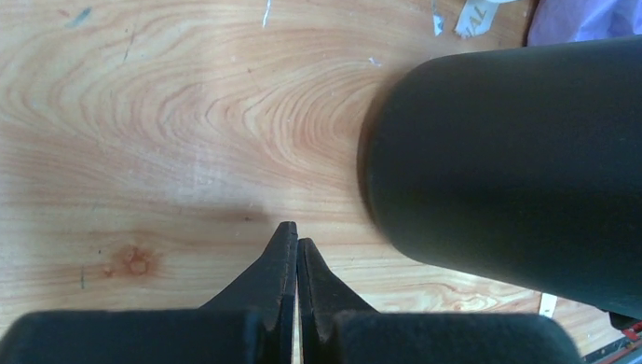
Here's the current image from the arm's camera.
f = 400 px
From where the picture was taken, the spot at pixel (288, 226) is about 0.150 m away.
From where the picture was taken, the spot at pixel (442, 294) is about 0.227 m away.
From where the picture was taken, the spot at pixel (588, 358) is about 0.379 m away.
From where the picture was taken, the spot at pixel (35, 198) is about 0.108 m away.
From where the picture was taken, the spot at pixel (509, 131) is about 0.129 m away.
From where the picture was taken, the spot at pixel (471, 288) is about 0.244 m away.
